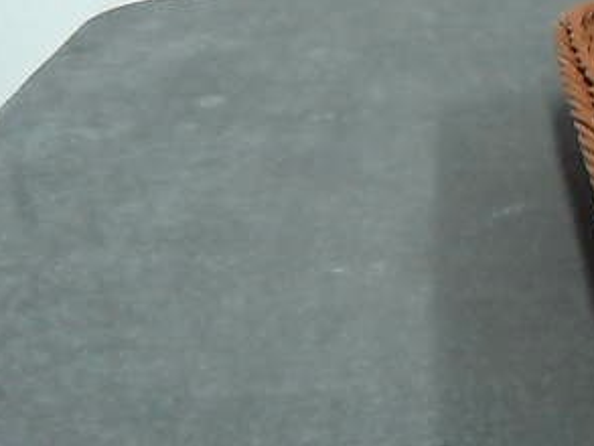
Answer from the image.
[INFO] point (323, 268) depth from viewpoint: 37.6 cm
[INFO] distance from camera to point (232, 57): 61.3 cm
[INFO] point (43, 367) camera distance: 34.9 cm
